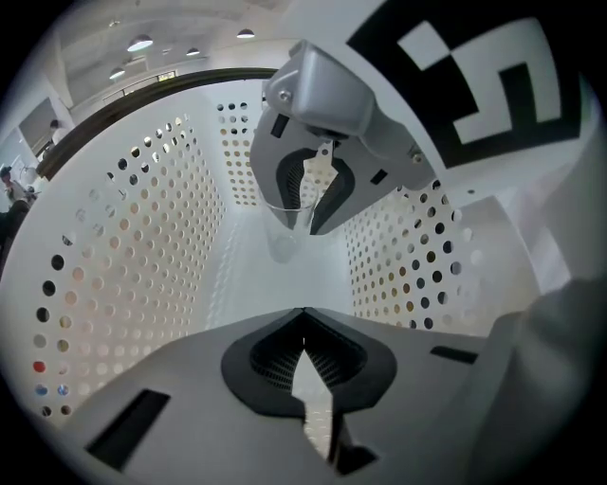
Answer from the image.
depth reading for the point at [291, 142] ... 8.8 cm
sensor-to-point at [323, 312] distance ... 8.0 cm
the point at [404, 168] to the point at [313, 150] straight line ... 6.5 cm
additional distance the point at [339, 210] beyond the point at [261, 143] ... 2.9 cm
the point at [404, 168] depth estimate ... 8.0 cm
which farther the point at [263, 191] or the point at [313, 150] ... the point at [263, 191]
line length the point at [261, 143] to the point at [339, 210] ... 8.2 cm
